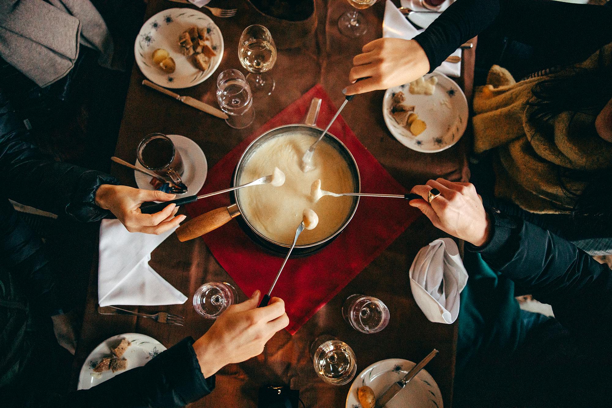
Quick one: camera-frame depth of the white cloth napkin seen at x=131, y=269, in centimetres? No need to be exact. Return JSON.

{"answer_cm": 83}

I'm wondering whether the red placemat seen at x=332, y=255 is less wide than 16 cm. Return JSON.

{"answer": false}

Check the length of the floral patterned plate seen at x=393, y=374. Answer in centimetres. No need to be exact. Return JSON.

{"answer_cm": 17}

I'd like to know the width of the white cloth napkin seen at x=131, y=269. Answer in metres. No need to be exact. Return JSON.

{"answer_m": 0.20}

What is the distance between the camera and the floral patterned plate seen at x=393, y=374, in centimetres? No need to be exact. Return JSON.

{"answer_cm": 81}

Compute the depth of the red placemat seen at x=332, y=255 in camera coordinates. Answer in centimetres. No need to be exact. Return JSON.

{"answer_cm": 86}

